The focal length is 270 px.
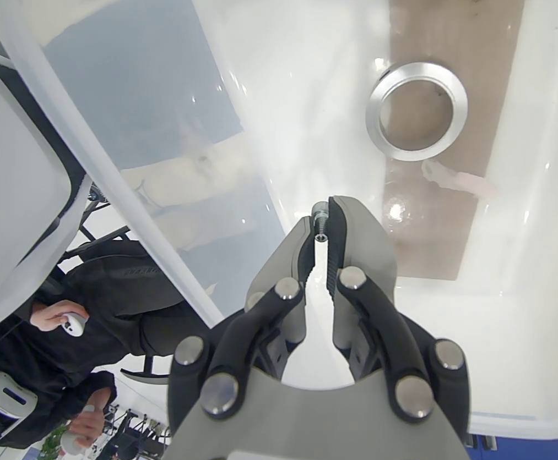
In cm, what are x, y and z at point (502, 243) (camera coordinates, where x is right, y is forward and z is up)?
(15.9, 16.8, -1.0)

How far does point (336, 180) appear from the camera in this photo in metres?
0.176

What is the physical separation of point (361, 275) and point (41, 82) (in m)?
0.116

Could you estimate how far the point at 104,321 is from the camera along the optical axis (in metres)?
0.883

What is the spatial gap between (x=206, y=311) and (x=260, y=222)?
8.4 centimetres

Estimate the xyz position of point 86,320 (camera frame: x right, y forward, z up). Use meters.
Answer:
(-0.588, 0.865, -0.278)

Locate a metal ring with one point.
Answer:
(417,110)

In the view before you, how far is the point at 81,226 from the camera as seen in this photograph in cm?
106.7

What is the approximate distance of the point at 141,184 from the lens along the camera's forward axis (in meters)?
0.108

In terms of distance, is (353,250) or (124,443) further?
(124,443)

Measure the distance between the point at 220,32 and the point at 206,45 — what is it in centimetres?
1.1

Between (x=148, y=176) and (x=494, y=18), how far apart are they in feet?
0.543

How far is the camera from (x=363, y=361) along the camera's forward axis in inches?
3.11

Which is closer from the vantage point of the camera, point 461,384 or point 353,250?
point 461,384

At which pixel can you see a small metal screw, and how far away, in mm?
(319,219), 123 mm

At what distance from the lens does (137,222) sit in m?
0.107

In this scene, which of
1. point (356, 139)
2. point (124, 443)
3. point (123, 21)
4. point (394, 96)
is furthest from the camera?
point (124, 443)

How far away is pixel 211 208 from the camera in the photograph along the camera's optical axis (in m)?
0.148

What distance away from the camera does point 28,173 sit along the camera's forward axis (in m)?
0.206
